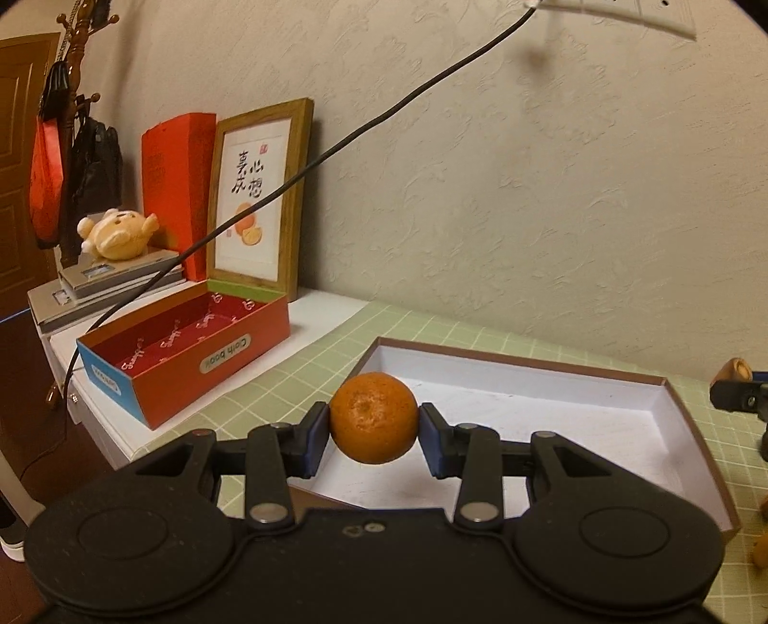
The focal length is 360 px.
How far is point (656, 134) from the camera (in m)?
0.31
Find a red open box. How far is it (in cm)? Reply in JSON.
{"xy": [191, 355], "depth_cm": 32.9}
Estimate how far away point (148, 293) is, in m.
0.63
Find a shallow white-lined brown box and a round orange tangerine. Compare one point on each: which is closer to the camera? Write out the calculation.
Shallow white-lined brown box: pixel (624, 432), depth ≈ 29.0 cm
Round orange tangerine: pixel (373, 417), depth ≈ 13.7 cm
Depths: 13.7 < 29.0
Answer: round orange tangerine
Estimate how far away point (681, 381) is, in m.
0.36
